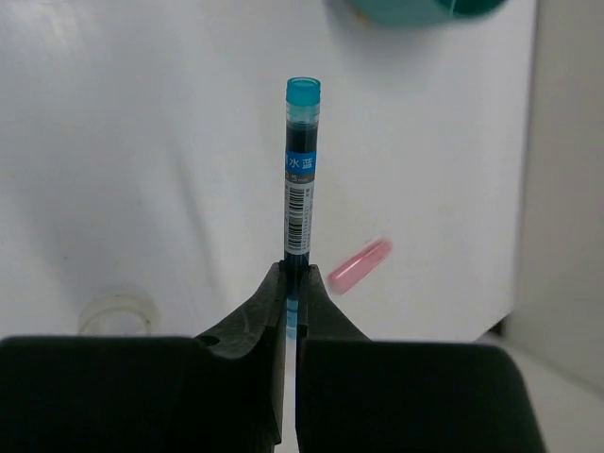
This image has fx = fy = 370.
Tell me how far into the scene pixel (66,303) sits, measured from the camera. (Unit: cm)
26.8 centimeters.
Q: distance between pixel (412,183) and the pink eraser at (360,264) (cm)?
11.2 centimeters.
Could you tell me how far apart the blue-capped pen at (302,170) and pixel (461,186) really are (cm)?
41.8 centimeters.
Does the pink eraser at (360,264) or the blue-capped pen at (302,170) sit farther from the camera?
The pink eraser.
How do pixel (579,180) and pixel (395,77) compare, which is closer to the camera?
Pixel (395,77).
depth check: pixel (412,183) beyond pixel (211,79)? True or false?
True.
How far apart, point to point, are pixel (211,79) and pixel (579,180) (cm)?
48.3 centimeters.
